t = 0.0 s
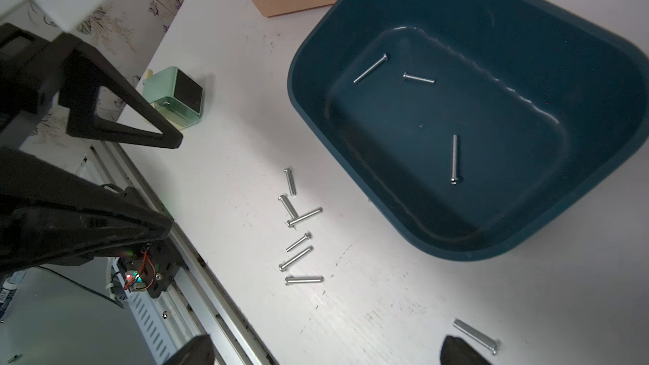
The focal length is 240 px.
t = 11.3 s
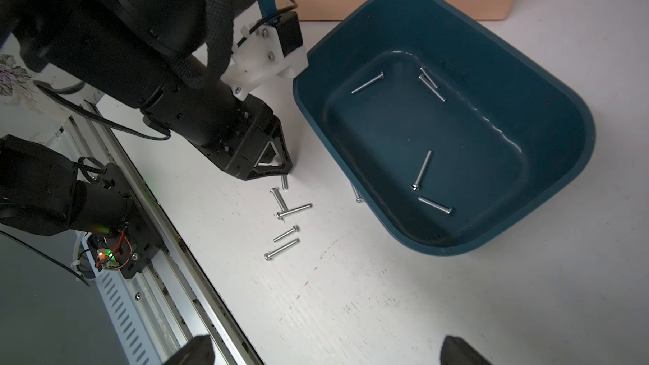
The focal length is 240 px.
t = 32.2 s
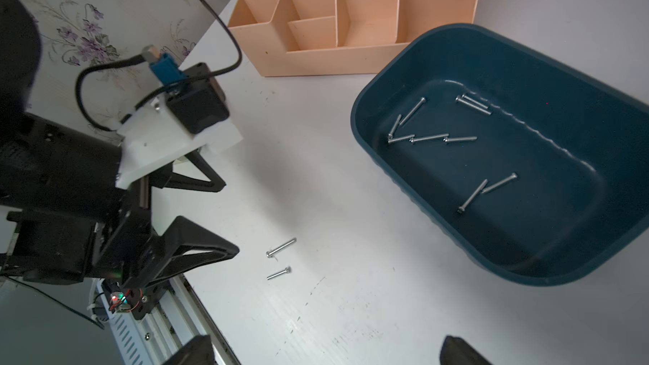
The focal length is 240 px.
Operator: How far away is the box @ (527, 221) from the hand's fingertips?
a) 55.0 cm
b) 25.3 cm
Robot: b
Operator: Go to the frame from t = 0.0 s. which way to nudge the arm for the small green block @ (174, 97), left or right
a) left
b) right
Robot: a
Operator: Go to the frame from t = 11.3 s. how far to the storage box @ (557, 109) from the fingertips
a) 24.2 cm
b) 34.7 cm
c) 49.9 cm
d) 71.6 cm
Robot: a
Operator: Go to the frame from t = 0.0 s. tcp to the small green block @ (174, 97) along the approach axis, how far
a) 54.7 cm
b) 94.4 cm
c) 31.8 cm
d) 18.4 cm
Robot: c
